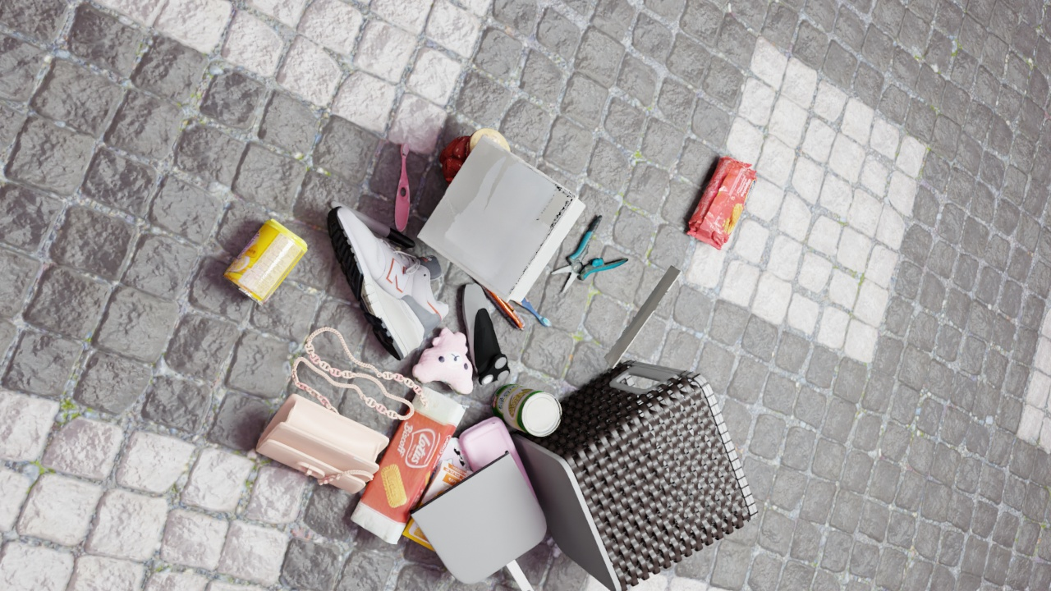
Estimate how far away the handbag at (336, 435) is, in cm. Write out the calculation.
Opposite edges: (338, 330), (257, 453)
Real size across the line of sight ≈ 21.1 cm
Size in pixels = √((338 - 257)² + (453 - 330)²) = 147 px
Focal length ≈ 750 px
Depth = focal length × real size / size in pixels = 750 × 21.1 / 147 = 107.7 cm
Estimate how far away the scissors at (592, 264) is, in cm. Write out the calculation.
Opposite edges: (564, 292), (621, 257)
Real size across the line of sight ≈ 11.3 cm
Size in pixels = √((621 - 564)² + (292 - 257)²) = 67 px
Depth = focal length × real size / size in pixels = 750 × 11.3 / 67 = 126.5 cm
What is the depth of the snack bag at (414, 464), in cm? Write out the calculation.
Opposite edges: (444, 394), (371, 533)
Real size across the line of sight ≈ 23.1 cm
Size in pixels = √((444 - 371)² + (533 - 394)²) = 157 px
Depth = focal length × real size / size in pixels = 750 × 23.1 / 157 = 110.4 cm
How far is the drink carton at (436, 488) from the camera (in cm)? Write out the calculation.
Opposite edges: (453, 463), (416, 543)
Real size across the line of sight ≈ 13.1 cm
Size in pixels = √((453 - 416)² + (543 - 463)²) = 88 px
Depth = focal length × real size / size in pixels = 750 × 13.1 / 88 = 111.6 cm
